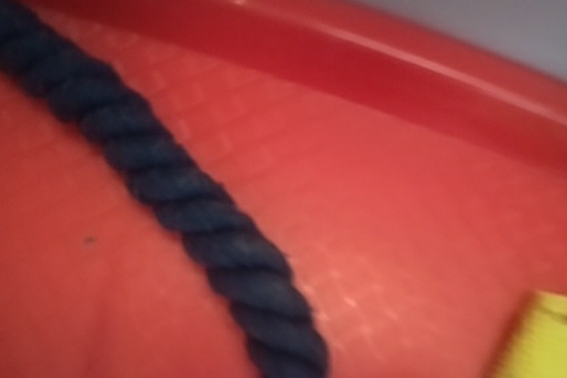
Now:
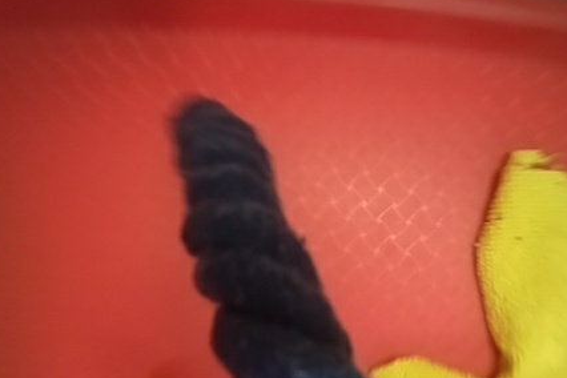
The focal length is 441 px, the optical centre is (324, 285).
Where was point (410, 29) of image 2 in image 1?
[434, 105]
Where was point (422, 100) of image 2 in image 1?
[431, 198]
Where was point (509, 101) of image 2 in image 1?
[542, 227]
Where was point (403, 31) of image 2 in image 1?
[425, 105]
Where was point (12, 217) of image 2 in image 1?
out of view
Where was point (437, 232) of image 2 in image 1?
out of view
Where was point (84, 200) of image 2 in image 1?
out of view
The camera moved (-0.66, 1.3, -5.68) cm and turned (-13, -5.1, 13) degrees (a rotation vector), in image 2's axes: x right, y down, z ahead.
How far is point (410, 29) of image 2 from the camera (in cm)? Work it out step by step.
In image 1: (434, 105)
Lens distortion: too large to triangulate
Depth ≈ 16.2 cm
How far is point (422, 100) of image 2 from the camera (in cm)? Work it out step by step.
In image 1: (431, 198)
Lens distortion: small
With the camera's turn undone = (431, 198) rotated by (13, 5.1, -13) degrees = (447, 54)
Parallax in y = 54 - 100 = -46 px
Pixels from centre = 54 - 285 = -231 px
Depth = (focal length * move down - pixels from centre * move ahead) / parallax = (441 * 1.3 - (-231) * (-5.68)) / (-46) = (573.3 - 1312.08) / (-46) = -738.78 / (-46) = 16.1 cm
